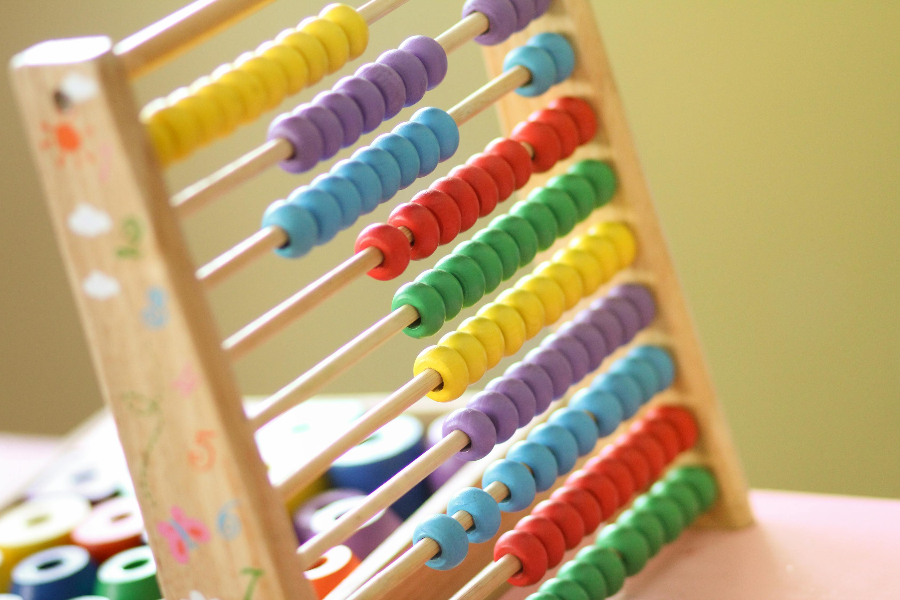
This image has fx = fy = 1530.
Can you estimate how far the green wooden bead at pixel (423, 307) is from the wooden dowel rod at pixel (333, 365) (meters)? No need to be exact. 0.04 m
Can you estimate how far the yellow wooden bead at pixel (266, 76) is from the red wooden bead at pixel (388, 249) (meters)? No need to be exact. 0.07 m
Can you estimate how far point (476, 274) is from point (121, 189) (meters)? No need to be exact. 0.14 m
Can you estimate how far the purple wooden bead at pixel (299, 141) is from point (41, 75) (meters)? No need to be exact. 0.08 m
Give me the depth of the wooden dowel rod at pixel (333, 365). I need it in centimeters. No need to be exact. 43 cm
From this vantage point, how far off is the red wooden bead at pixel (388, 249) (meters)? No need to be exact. 0.45 m
